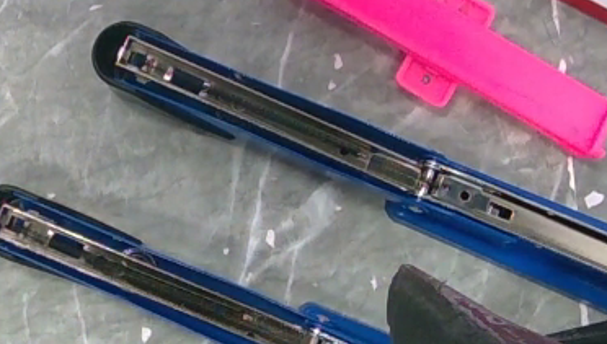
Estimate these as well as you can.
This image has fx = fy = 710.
(1) What's the difference between how far the surface at (398, 108) is and how far the surface at (44, 224) is from the camera?
Solution: About 4.7 cm.
(2) Does the surface at (209, 300) appear deeper in the image than the surface at (377, 38)? (Y/N)
Solution: N.
(3) Checking: how far is the surface at (39, 75) from my camera right now?
Solution: About 29.3 cm.
(4) I'd like the distance from the camera to the surface at (224, 330).
Solution: About 27.5 cm.
(5) the camera and the surface at (20, 318) more than 40 cm apart? (Y/N)
Solution: N.
